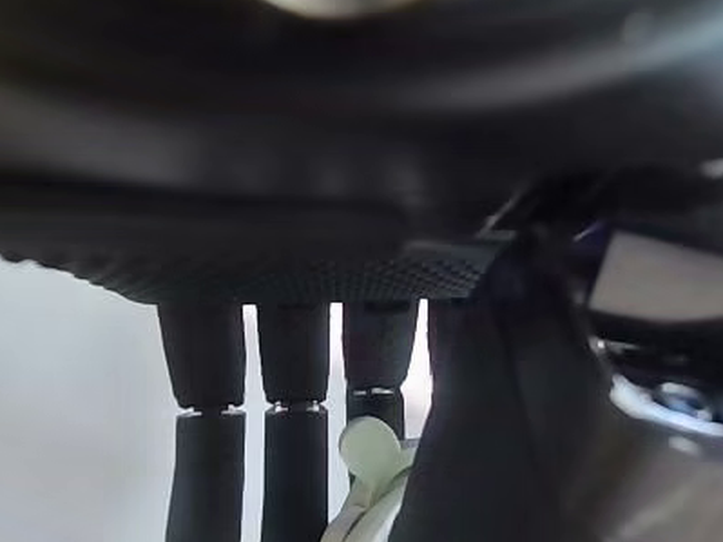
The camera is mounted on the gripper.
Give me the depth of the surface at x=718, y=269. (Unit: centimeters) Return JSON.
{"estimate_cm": 5.8}
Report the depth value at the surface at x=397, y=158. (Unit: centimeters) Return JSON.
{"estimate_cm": 5.6}
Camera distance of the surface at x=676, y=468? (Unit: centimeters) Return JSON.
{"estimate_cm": 4.5}
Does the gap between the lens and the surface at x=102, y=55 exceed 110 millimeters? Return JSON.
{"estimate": false}
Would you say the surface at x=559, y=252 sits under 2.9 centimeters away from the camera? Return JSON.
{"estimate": false}
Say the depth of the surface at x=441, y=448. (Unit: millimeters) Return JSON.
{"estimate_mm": 63}
